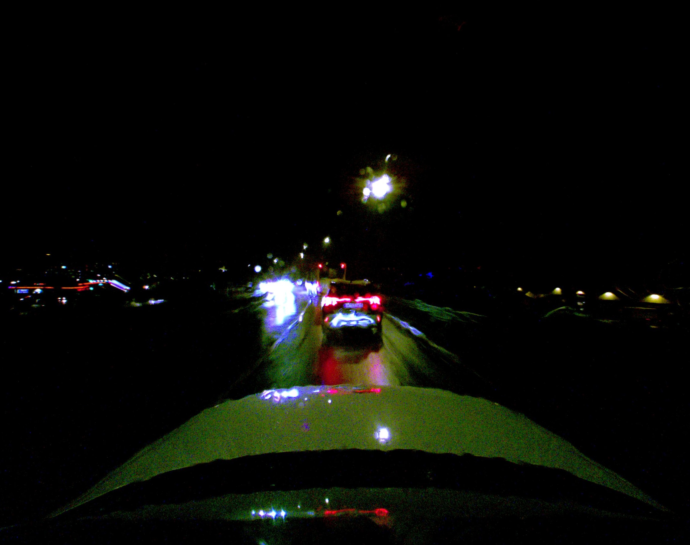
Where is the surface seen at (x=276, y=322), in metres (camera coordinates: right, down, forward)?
(-2.54, 1.84, 10.30)

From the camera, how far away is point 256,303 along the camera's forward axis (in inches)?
778

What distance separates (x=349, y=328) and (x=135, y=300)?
1075 cm

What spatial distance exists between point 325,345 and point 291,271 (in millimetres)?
70418

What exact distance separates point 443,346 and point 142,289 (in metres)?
13.3

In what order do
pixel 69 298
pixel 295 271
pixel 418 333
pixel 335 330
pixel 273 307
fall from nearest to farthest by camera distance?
1. pixel 335 330
2. pixel 418 333
3. pixel 69 298
4. pixel 273 307
5. pixel 295 271

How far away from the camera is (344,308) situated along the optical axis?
7.08 metres

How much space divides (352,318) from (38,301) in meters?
9.32

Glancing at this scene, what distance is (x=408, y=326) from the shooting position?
872 centimetres

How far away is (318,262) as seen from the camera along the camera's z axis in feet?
74.0

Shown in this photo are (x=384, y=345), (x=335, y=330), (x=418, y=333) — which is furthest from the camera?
(x=418, y=333)

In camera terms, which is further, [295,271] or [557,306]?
[295,271]

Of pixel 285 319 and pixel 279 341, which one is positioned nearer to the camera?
pixel 279 341

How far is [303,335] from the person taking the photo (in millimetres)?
7998

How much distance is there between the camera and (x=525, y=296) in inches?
337

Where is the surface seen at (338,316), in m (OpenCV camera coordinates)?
(-0.16, 1.12, 7.08)

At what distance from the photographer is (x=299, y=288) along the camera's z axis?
60.8m

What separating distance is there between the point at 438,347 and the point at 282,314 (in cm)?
865

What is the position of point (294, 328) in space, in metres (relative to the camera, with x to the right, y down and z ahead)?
(-1.63, 1.78, 8.99)

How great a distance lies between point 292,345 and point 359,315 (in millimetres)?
1810

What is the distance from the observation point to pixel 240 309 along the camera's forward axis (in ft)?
49.8

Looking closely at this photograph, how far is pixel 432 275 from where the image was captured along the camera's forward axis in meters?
58.6
